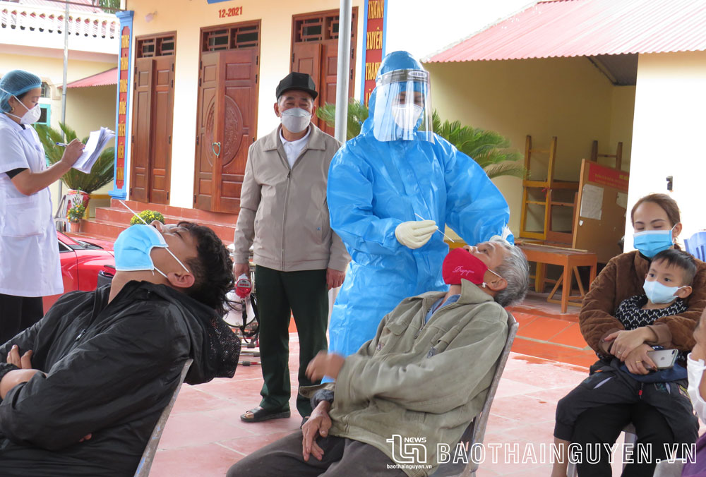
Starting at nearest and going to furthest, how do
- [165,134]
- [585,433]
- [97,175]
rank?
[585,433] < [165,134] < [97,175]

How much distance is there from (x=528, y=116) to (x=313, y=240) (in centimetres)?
611

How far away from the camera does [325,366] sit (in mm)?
2166

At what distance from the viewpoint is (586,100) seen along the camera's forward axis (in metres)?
9.67

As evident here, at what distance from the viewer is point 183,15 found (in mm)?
10898

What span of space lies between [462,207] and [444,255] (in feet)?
0.67

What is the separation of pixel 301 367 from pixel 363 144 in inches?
50.9

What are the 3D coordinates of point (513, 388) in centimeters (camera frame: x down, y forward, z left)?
(90, 459, -96)

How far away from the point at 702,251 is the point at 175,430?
2.42 metres

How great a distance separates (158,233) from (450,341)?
0.88m

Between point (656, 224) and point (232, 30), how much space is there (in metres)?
8.36

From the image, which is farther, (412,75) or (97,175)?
(97,175)

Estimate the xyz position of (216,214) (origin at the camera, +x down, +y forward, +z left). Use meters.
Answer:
(-0.32, 10.45, 1.87)

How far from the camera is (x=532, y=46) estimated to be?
7.06 m

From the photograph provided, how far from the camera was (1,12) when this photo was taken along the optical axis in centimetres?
1513

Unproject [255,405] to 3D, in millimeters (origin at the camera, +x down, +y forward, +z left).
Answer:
(878, 4023, 510)

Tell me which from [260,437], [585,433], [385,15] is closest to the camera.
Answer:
[585,433]

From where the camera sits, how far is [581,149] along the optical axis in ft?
31.9

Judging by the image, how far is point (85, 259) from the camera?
5.39 meters

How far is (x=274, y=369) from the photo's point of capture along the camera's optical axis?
3730 millimetres

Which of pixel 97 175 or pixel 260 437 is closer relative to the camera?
pixel 260 437

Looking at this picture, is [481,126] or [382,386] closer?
[382,386]

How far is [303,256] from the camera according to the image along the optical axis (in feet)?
11.8
